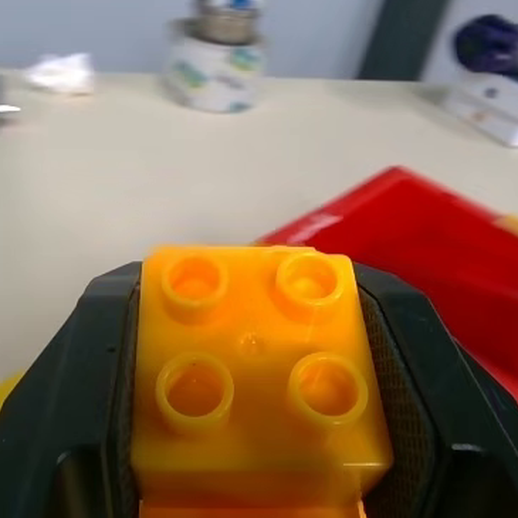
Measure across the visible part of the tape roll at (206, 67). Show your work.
True size: about 8.5 cm
Edge pixels: (170, 58), (259, 81)
Size in pixels = sqrt((259 - 170)^2 + (81 - 58)^2) = 92 px
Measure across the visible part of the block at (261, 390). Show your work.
True size: about 3.6 cm
Edge pixels: (261, 247), (261, 505)
Size in pixels = 505 - 247 = 258 px
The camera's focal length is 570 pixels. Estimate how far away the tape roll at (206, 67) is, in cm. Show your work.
Depth = focal length * true size / size in pixels = 570 * 8.5 / 92 = 52.7 cm
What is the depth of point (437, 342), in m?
0.071
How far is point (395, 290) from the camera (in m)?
0.083
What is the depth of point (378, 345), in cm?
7.5
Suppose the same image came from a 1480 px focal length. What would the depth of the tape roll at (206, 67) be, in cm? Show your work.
Depth = focal length * true size / size in pixels = 1480 * 8.5 / 92 = 136.7 cm
